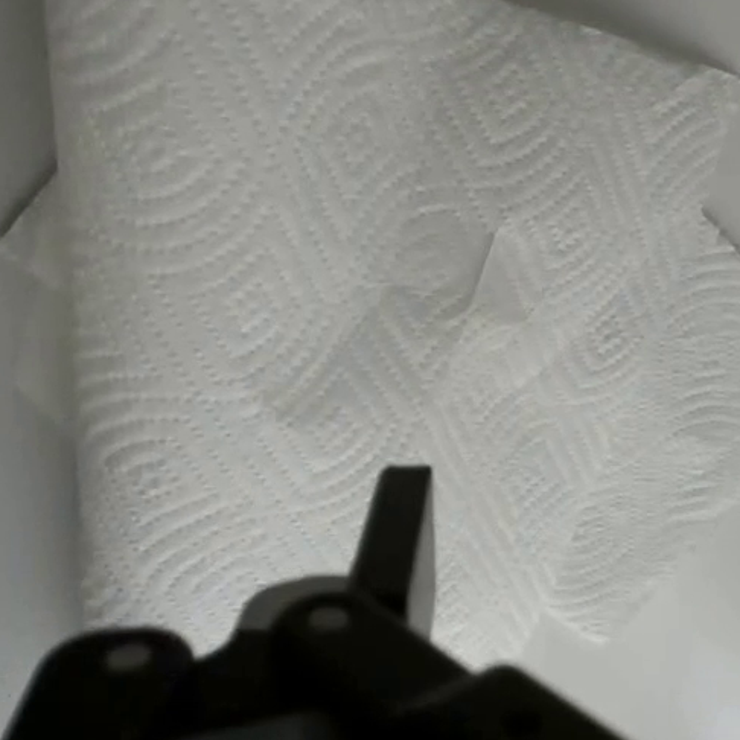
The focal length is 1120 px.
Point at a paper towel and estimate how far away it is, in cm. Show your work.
Pixel: (401, 206)
Opposite edges: (62, 259), (718, 231)
Apparent size = √((718 − 62)² + (259 − 231)²) = 657 px
True size ≈ 21.5 cm
Depth = focal length × true size / apparent size = 1120 × 21.5 / 657 = 36.7 cm
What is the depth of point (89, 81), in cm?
30.7
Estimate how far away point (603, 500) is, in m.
0.432
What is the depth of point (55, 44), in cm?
30.0
